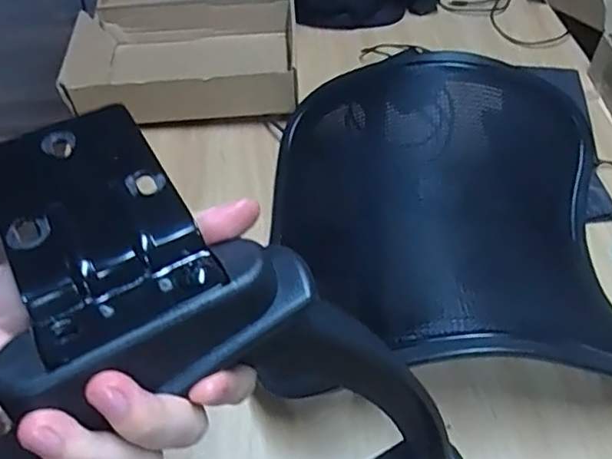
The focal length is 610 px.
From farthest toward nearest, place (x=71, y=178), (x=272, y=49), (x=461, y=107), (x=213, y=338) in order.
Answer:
(x=272, y=49), (x=461, y=107), (x=71, y=178), (x=213, y=338)

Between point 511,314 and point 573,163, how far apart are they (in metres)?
0.197

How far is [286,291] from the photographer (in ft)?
0.831

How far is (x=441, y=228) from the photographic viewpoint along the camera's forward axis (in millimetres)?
712

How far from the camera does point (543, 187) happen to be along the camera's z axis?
2.341 feet

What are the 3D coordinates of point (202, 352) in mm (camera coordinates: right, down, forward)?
(-41, 49, 243)

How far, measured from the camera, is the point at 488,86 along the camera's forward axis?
73.5 centimetres

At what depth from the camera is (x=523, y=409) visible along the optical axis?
23.60 inches

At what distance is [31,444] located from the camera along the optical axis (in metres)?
0.212

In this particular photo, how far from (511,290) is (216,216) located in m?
0.510

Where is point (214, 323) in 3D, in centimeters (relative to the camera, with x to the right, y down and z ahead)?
(-3.6, 3.7, 24.0)

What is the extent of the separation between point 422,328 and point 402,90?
1.168 ft

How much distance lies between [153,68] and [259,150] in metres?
0.297

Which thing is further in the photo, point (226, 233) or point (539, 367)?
point (539, 367)

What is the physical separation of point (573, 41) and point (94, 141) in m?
0.929

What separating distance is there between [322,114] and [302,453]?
419 millimetres

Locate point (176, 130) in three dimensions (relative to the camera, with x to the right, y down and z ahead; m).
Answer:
(-0.183, -0.140, 0.866)

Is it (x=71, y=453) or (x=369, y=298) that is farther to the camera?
(x=369, y=298)

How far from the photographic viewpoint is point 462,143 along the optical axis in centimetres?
75.2

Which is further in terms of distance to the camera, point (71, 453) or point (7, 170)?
point (7, 170)

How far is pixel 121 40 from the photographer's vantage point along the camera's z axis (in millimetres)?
1012

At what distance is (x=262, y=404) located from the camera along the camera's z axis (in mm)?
581

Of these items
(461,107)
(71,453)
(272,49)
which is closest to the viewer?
(71,453)
